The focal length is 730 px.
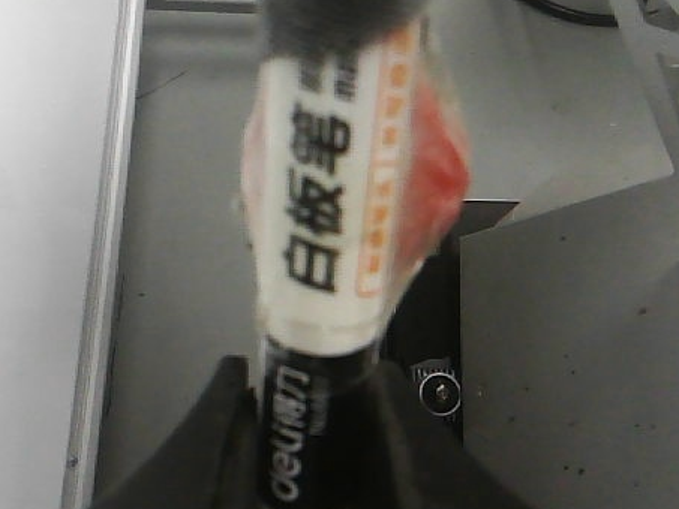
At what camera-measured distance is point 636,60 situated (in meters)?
0.460

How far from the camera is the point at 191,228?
1.100m

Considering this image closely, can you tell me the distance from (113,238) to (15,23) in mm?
117

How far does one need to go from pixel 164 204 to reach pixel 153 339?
20.7 cm

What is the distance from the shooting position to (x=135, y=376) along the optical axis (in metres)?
1.035

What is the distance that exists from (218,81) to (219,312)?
376mm

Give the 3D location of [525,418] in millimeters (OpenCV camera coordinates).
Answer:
(173, 153, 699)

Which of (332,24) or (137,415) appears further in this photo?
(137,415)

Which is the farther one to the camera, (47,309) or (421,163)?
(47,309)

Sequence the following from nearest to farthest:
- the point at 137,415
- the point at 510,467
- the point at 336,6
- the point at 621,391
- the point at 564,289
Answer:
the point at 336,6 → the point at 621,391 → the point at 564,289 → the point at 510,467 → the point at 137,415

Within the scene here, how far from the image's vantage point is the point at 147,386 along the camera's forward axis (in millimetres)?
1032

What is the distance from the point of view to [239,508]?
0.086 meters

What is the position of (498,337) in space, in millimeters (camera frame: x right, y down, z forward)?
(167, 88, 785)

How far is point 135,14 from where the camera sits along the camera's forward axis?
42.2cm

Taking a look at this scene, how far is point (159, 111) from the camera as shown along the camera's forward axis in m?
1.152

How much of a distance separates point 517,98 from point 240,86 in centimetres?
44.1

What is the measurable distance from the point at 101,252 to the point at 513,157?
0.875 m

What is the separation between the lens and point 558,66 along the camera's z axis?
1.190 m

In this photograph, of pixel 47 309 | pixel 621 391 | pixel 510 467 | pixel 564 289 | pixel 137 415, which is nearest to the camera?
pixel 47 309

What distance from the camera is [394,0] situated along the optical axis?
6.8 cm

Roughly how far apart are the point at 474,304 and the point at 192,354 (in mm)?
419

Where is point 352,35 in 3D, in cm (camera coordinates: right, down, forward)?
(0.1, -2.1, 7.0)

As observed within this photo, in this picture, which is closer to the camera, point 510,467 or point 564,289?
point 564,289
